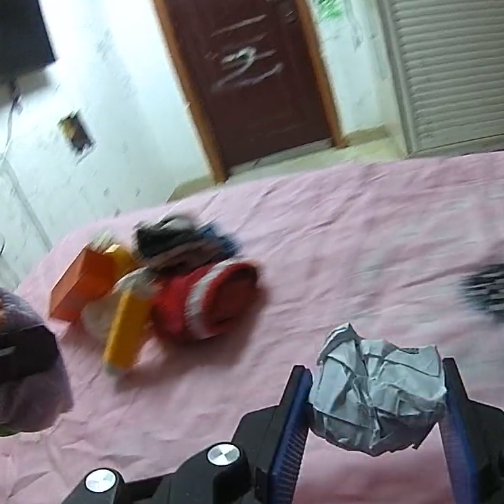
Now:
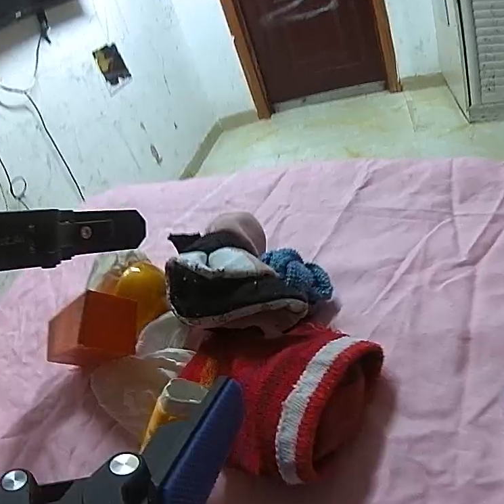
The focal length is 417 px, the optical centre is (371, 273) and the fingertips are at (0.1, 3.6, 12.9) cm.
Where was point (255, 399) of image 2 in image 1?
[180, 289]
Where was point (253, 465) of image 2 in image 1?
[176, 330]
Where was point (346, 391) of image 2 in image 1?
[234, 285]
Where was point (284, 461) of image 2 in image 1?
[190, 316]
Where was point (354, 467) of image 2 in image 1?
[240, 331]
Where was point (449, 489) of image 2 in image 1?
[295, 335]
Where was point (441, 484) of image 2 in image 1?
[290, 334]
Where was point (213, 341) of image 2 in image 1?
[160, 276]
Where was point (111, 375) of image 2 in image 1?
[95, 305]
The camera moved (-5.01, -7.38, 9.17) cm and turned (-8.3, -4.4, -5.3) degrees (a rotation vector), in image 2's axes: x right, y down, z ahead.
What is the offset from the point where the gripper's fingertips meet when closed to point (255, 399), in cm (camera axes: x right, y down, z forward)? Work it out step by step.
Same point in image 1: (180, 289)
Lens distortion: large, but it mostly cancels out here
Without the rotation = (180, 289) rotated by (8.3, 4.4, 5.3) degrees = (218, 213)
Parallax in y = 213 - 399 = -186 px
Pixels from centre = 213 - 273 = -60 px
Depth = (focal length × move down - pixels from centre × move ahead) / parallax = (417 × (-7.38) - (-60) × 9.17) / (-186) = (-3077.46 - (-550.2)) / (-186) = -2527.26 / (-186) = 13.6 cm
Right of the camera ≈ -4.0 cm
Down from the camera ≈ 4.4 cm
Offset = (right, down, depth) - fingertips = (-4.0, 4.4, 13.6) - (0.1, 3.6, 12.9) = (-4.1, 0.8, 0.7) cm
Between the fingers? maybe
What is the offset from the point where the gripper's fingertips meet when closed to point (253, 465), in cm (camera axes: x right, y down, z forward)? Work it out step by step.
Same point in image 1: (176, 330)
Lens distortion: too large to triangulate
Depth by eye ≈ 12.4 cm
Right of the camera ≈ -3.9 cm
Down from the camera ≈ 6.4 cm
Offset = (right, down, depth) - fingertips = (-3.9, 6.4, 12.4) - (0.1, 3.6, 12.9) = (-4.0, 2.8, -0.5) cm
Between the fingers? no
